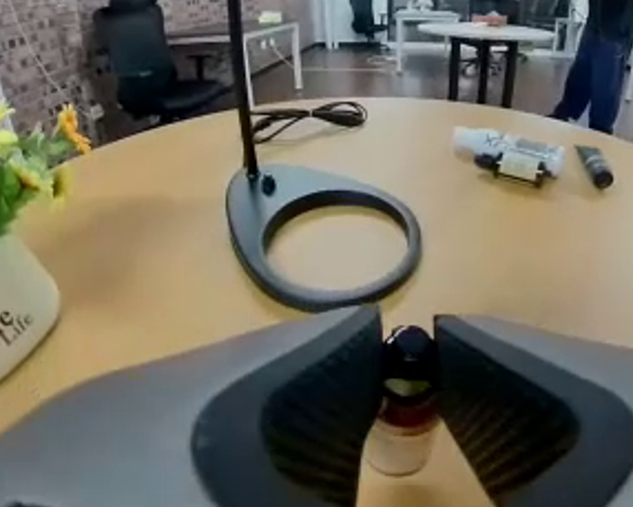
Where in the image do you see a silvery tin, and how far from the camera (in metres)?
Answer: not visible
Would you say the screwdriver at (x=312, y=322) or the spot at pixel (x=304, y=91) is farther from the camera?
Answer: screwdriver not visible
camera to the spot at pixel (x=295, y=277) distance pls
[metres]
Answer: 0.271 m
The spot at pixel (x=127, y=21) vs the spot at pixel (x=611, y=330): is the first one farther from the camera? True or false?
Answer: true
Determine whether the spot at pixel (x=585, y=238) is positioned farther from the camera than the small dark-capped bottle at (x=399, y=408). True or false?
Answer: true
